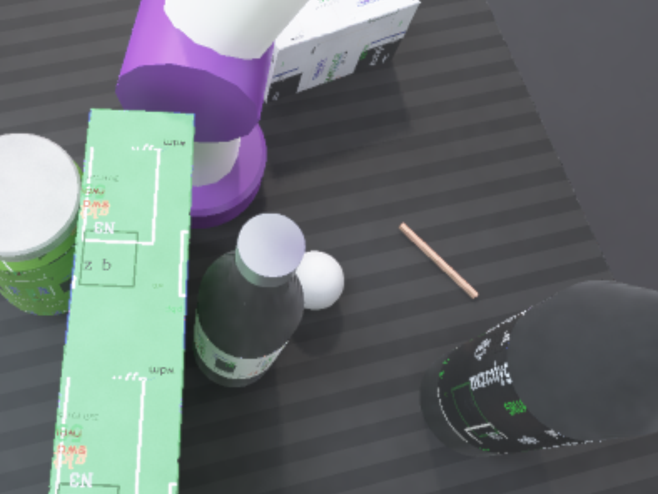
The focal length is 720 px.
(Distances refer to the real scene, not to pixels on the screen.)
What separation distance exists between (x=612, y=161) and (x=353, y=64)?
36.53 inches

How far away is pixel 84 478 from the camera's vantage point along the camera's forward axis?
30.7 cm

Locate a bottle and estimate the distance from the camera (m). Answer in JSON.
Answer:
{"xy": [620, 356], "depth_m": 0.346}

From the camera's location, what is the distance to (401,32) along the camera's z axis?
606 millimetres

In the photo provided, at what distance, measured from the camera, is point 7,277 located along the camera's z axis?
419 millimetres

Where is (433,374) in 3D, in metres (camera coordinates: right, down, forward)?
(0.070, 0.089, 0.534)

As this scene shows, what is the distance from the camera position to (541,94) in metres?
1.43

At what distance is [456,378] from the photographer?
0.48 m

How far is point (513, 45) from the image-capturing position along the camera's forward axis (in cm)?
146.0

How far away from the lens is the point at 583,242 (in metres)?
0.62

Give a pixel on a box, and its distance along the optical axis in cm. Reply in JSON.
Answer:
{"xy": [344, 24], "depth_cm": 55.3}

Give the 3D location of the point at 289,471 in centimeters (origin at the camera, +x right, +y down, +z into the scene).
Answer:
(-3.0, 15.6, 51.6)

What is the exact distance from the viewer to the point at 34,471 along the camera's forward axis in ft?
1.57
